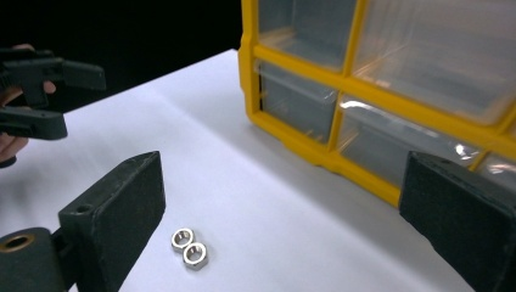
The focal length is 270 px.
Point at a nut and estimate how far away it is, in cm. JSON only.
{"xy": [194, 252], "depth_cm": 25.0}
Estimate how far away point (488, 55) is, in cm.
16.5
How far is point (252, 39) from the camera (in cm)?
30.4
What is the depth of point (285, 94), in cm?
32.3
